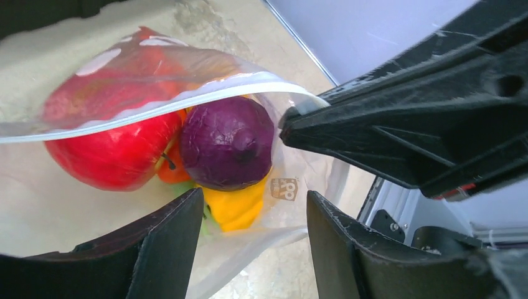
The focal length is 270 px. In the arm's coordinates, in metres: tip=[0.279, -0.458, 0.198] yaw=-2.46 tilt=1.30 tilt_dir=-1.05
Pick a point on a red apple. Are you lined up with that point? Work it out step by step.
Red apple: at (112, 149)
Where the gripper would land if it went straight down: (177, 231)
Gap right in the picture ≈ -0.073 m
Gap up in the picture ≈ 0.022 m
Picture right, in the arm's axes = (cos(yaw), sin(yaw)) = (cos(-2.46), sin(-2.46)) = (-0.777, -0.630)
Picture up, in the arm's axes = (-sin(yaw), cos(yaw)) = (0.630, -0.777)
Move = gap right * picture right + gap up * picture up = -0.073 * (-0.777, -0.630) + 0.022 * (0.630, -0.777) = (0.071, 0.029) m
Goal = tip + move = (0.279, -0.458) + (0.071, 0.029) = (0.350, -0.429) m
Distance to move = sqrt(0.071^2 + 0.029^2) = 0.077 m
Lined up (within 0.02 m)? 0.077 >= 0.02, so no
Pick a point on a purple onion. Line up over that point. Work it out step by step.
Purple onion: at (227, 143)
Where the gripper would land if it went straight down: (177, 231)
Gap right in the picture ≈ -0.010 m, ignoring height (the point only appears right of the landing spot because of the viewpoint)
Gap up in the picture ≈ 0.037 m
Picture right, in the arm's axes = (cos(yaw), sin(yaw)) = (cos(-2.46), sin(-2.46)) = (-0.777, -0.630)
Picture up, in the arm's axes = (-sin(yaw), cos(yaw)) = (0.630, -0.777)
Move = gap right * picture right + gap up * picture up = -0.010 * (-0.777, -0.630) + 0.037 * (0.630, -0.777) = (0.031, -0.022) m
Goal = tip + move = (0.279, -0.458) + (0.031, -0.022) = (0.310, -0.480) m
Distance to move = sqrt(0.031^2 + (-0.022)^2) = 0.038 m
Lined up before moving (within 0.02 m)? 0.038 >= 0.02, so no
